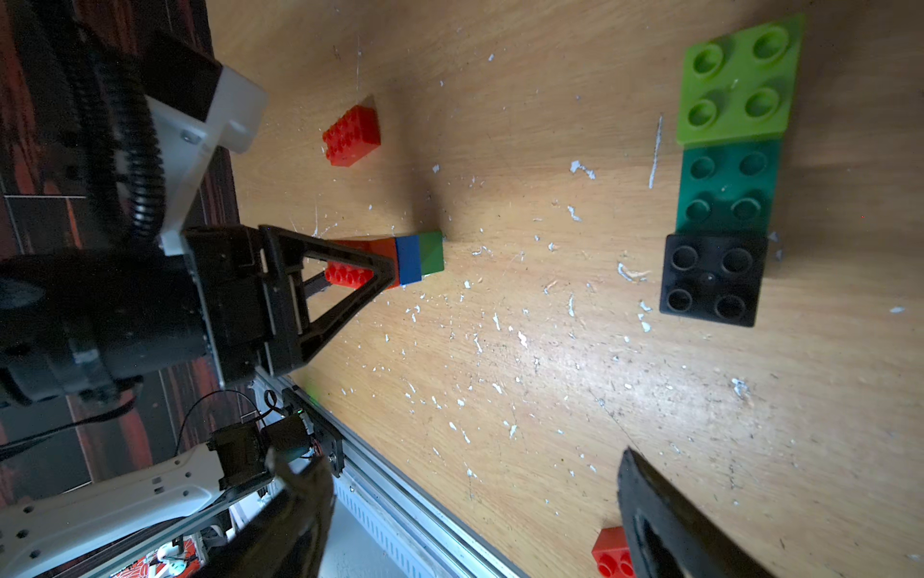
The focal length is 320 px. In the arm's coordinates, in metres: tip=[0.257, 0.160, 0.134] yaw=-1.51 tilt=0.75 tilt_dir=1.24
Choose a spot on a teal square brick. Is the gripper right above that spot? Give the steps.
Teal square brick: at (725, 184)
Where the gripper would land: (612, 344)
Gap right in the picture ≈ 0.043 m
Gap up in the picture ≈ 0.081 m
Picture right, in the arm's axes = (cos(yaw), sin(yaw)) = (cos(-1.51), sin(-1.51)) = (0.061, -0.998)
Picture up, in the arm's axes = (-sin(yaw), cos(yaw)) = (0.998, 0.061)
Move = gap right × picture right + gap up × picture up = 0.043 × (0.061, -0.998) + 0.081 × (0.998, 0.061) = (0.083, -0.038) m
Goal = tip + move = (0.257, 0.160) + (0.083, -0.038) = (0.340, 0.122) m
Distance to move = √(0.083² + (-0.038)²) = 0.091 m
Lined up (within 0.02 m)? 0.091 ≥ 0.02, so no
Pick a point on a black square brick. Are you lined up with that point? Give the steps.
Black square brick: at (712, 280)
Where the gripper would land: (612, 344)
Gap right in the picture ≈ 0.045 m
Gap up in the picture ≈ 0.046 m
Picture right, in the arm's axes = (cos(yaw), sin(yaw)) = (cos(-1.51), sin(-1.51)) = (0.061, -0.998)
Picture up, in the arm's axes = (-sin(yaw), cos(yaw)) = (0.998, 0.061)
Move = gap right × picture right + gap up × picture up = 0.045 × (0.061, -0.998) + 0.046 × (0.998, 0.061) = (0.049, -0.042) m
Goal = tip + move = (0.257, 0.160) + (0.049, -0.042) = (0.306, 0.118) m
Distance to move = √(0.049² + (-0.042)²) = 0.065 m
Lined up (within 0.02 m)? 0.065 ≥ 0.02, so no
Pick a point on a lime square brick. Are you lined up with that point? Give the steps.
Lime square brick: at (740, 80)
Where the gripper would land: (612, 344)
Gap right in the picture ≈ 0.044 m
Gap up in the picture ≈ 0.111 m
Picture right, in the arm's axes = (cos(yaw), sin(yaw)) = (cos(-1.51), sin(-1.51)) = (0.061, -0.998)
Picture up, in the arm's axes = (-sin(yaw), cos(yaw)) = (0.998, 0.061)
Move = gap right × picture right + gap up × picture up = 0.044 × (0.061, -0.998) + 0.111 × (0.998, 0.061) = (0.113, -0.037) m
Goal = tip + move = (0.257, 0.160) + (0.113, -0.037) = (0.370, 0.123) m
Distance to move = √(0.113² + (-0.037)²) = 0.119 m
Lined up (within 0.02 m)? 0.119 ≥ 0.02, so no
